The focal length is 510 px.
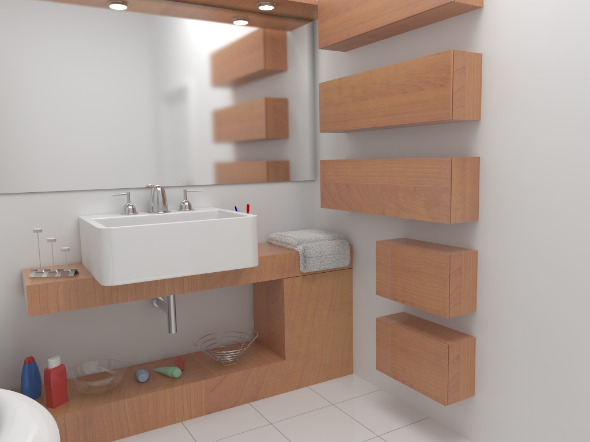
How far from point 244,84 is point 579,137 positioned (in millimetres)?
1639

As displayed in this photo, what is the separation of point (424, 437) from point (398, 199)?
995 millimetres

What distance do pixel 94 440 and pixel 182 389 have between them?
1.31ft

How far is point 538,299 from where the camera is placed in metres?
1.78

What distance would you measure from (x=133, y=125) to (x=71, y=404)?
126 cm

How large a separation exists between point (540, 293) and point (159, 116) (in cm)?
182

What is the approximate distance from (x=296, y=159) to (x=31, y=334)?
158 cm

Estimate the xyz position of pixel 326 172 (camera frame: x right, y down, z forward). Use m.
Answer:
(0.16, -0.24, 2.55)

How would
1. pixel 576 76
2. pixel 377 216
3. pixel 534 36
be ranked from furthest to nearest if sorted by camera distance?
pixel 377 216 > pixel 534 36 > pixel 576 76

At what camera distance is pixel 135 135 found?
2.41m

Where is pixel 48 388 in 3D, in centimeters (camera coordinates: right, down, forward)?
(-100, 68, 208)

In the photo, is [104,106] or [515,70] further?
[104,106]

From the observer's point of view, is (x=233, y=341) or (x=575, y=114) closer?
(x=575, y=114)

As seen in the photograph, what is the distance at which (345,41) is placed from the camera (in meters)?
2.39

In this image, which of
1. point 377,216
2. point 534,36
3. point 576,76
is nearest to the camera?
point 576,76

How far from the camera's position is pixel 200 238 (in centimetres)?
206

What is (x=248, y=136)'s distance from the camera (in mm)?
2710

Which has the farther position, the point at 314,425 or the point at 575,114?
the point at 314,425

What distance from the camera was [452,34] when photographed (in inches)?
79.2

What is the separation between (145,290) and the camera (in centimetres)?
216

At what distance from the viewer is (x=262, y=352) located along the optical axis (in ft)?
8.70

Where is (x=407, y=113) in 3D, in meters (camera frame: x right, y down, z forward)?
(0.45, -0.43, 2.03)

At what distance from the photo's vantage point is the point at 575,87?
1.61 meters
